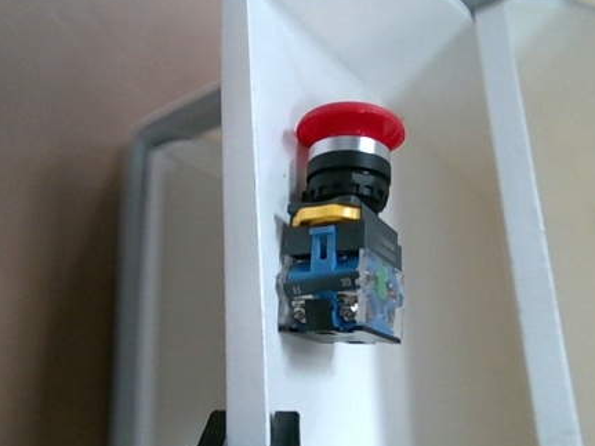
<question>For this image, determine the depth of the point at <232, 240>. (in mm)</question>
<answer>Approximately 160 mm</answer>
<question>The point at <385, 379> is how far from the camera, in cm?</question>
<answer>Approximately 22.3 cm</answer>
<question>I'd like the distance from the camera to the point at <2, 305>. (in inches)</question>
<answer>Approximately 9.7 in</answer>
